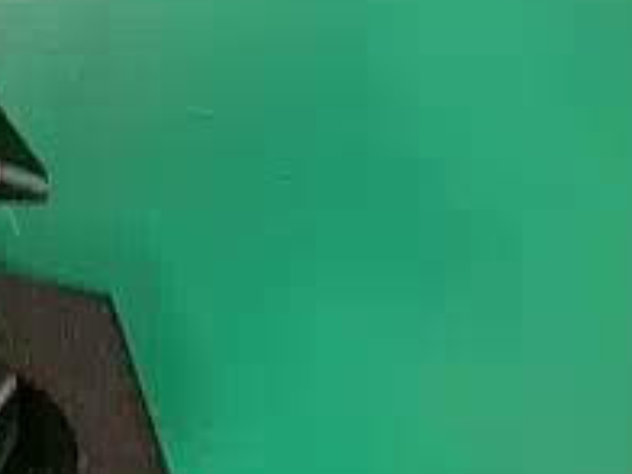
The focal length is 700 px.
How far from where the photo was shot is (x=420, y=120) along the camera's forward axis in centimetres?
27.5

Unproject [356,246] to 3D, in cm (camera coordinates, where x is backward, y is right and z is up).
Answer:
(-25.9, 1.5, -0.4)

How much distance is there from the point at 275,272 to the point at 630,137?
22.7cm

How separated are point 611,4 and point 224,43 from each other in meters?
0.219

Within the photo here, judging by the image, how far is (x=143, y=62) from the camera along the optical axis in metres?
0.209

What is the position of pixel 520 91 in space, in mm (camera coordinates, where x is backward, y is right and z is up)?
(-310, 90, 64)

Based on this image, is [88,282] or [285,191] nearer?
[88,282]

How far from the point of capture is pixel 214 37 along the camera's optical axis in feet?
0.728

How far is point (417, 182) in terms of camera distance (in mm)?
276

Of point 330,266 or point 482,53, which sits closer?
point 330,266

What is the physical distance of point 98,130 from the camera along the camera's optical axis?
20.2 cm

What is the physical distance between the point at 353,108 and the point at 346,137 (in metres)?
0.011

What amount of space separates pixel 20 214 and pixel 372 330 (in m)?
0.134

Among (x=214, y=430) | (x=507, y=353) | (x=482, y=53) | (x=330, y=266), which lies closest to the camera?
(x=214, y=430)

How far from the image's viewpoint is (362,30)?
0.256 metres

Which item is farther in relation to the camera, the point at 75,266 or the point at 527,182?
the point at 527,182

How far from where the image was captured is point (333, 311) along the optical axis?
0.255 meters

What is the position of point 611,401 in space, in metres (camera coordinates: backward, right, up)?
(-0.372, 0.162, -0.090)

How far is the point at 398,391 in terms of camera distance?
27.6 centimetres

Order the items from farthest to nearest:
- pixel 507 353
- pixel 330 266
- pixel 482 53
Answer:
pixel 507 353 > pixel 482 53 > pixel 330 266

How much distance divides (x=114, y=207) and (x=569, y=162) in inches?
8.79

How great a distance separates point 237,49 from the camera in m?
0.227

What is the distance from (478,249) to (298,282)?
9.5 cm
